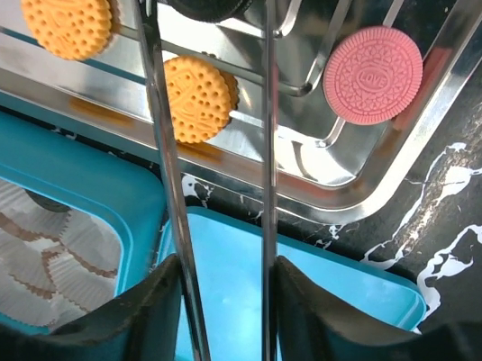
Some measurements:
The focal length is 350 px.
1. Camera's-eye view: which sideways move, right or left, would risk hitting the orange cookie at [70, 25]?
left
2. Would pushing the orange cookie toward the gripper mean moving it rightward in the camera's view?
yes
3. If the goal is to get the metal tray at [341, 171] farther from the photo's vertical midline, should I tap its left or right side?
left
